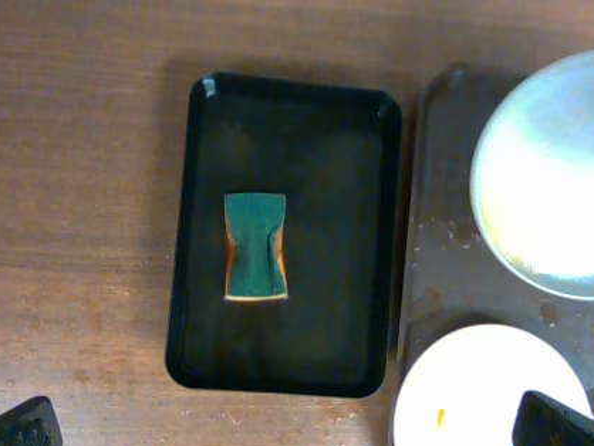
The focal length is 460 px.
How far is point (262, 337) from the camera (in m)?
0.427
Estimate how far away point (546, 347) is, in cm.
44.2
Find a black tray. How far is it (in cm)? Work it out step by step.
Location: (293, 139)
Edge pixels: (276, 390), (305, 83)
Size in the image = √((305 − 276)² + (390 − 83)²) = 308 px
Actual size ≈ 28.1 cm
Depth = focal length × actual size / size in the image = 460 × 28.1 / 308 = 42.0 cm
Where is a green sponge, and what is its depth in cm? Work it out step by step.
Location: (255, 210)
Edge pixels: (255, 193), (255, 300)
Size in the image = 300 − 193 = 107 px
Actual size ≈ 9.3 cm
Depth = focal length × actual size / size in the image = 460 × 9.3 / 107 = 40.0 cm
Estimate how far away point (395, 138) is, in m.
0.433
